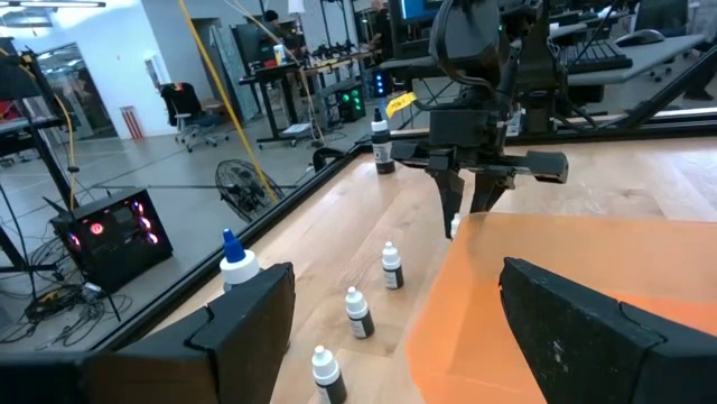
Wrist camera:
To be level with the small bottle located at (356, 306), the gripper must still advance 15.6 centimetres.
Compared with the fingertips, the small bottle located at (356, 306) sits off to the side by 1.5 centimetres left.
In the wrist camera image, the vertical offset of the small bottle located at (356, 306) from the gripper's pointing line is 12.5 centimetres down.
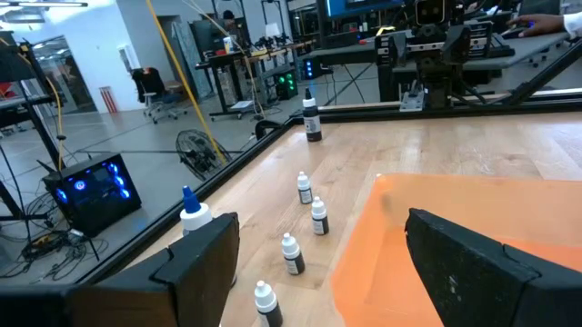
To be level with the small bottle located at (318, 205), the gripper must still advance 22.2 centimetres.
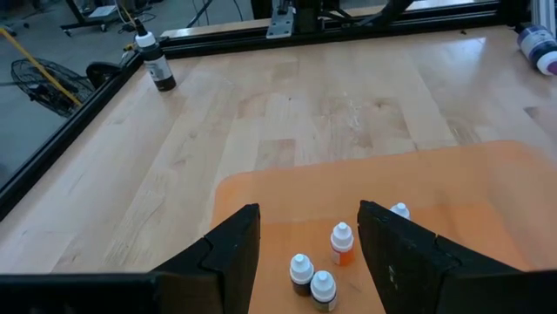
To be level with the cap located at (324, 286), the gripper must still advance 5.5 centimetres.
